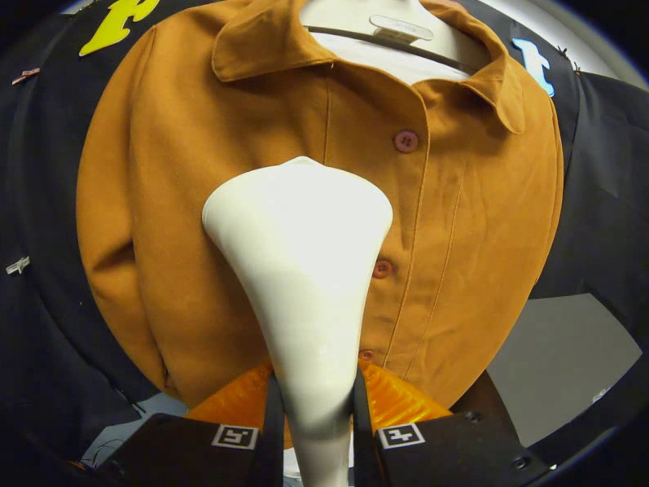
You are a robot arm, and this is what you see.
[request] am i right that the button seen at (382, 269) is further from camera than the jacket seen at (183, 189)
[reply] Yes.
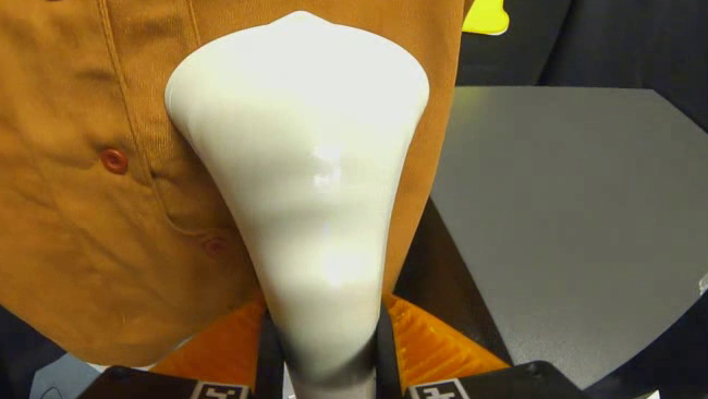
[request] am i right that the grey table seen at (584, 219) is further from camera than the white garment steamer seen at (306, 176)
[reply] Yes.
